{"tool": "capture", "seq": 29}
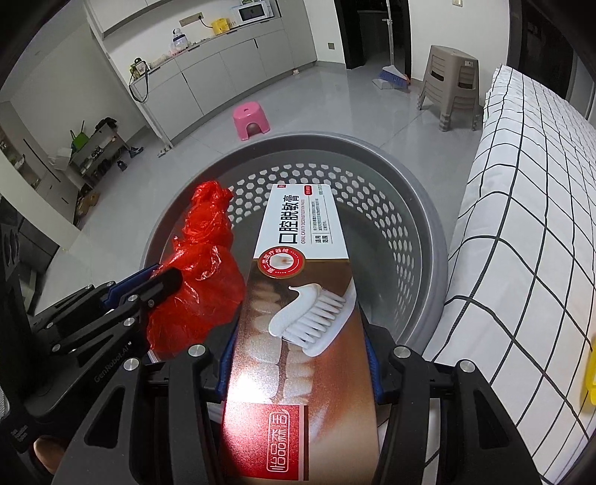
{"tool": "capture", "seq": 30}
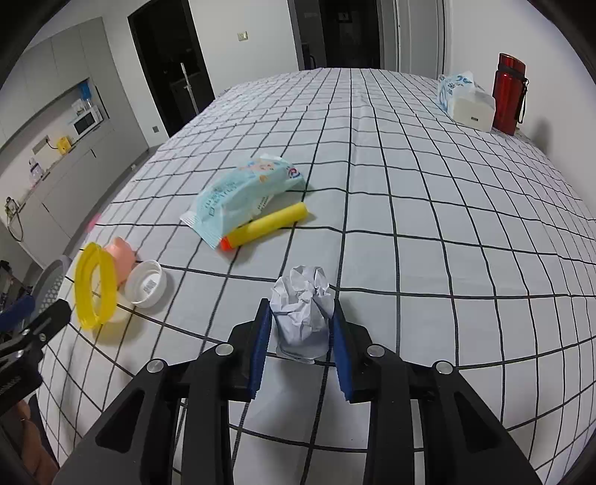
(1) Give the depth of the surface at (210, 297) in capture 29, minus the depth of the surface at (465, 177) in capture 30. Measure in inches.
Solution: -1.2in
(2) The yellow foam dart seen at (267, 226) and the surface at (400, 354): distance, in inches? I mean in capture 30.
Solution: 4.9in
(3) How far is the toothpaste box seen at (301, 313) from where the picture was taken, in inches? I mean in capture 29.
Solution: 3.7in
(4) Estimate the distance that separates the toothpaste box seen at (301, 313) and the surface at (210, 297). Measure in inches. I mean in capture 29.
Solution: 3.8in
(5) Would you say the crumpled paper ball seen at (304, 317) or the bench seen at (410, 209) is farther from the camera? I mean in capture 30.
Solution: the bench
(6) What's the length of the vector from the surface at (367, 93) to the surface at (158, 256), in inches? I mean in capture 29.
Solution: 83.8in
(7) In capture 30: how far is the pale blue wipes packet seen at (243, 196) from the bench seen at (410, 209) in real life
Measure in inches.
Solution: 5.3in
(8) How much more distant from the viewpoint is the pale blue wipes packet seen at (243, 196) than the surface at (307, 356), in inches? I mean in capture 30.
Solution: 2.2in
